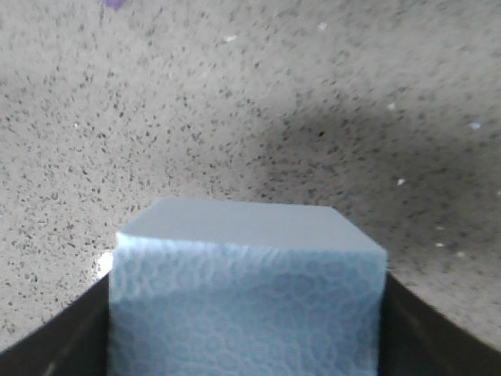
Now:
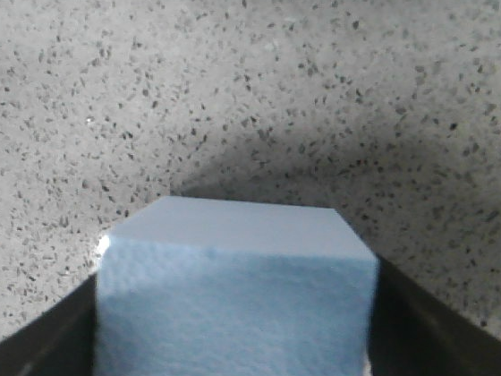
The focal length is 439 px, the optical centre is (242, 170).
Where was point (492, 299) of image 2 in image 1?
hidden
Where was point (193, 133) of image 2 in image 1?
[147, 135]
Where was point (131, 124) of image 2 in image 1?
[104, 127]
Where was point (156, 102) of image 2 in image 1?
[122, 113]
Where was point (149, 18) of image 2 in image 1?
[120, 57]
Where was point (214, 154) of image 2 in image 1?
[161, 149]
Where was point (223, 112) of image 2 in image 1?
[168, 121]
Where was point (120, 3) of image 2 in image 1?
[100, 46]
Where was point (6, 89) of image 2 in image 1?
[20, 102]
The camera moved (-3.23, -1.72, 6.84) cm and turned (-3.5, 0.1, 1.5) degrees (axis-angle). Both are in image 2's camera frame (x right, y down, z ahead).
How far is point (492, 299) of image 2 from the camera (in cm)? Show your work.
Match in image 1: hidden, so can't triangulate
Depth ≈ 14.8 cm
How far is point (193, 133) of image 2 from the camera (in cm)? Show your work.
Match in image 1: (147, 135)
Lens distortion: small
With the camera's turn undone = (147, 135) rotated by (3.5, -0.1, -1.5) degrees = (144, 110)
Shift in x = 144 − 193 = -49 px
Pixels from centre = 144 − 242 = -98 px
Depth = (focal length × move right − pixels from centre × move ahead) ÷ shift = (439 × (-3.23) − (-98) × 6.84) ÷ (-49) = (-1417.97 − (-670.32)) ÷ (-49) = -747.65 ÷ (-49) = 15.3 cm
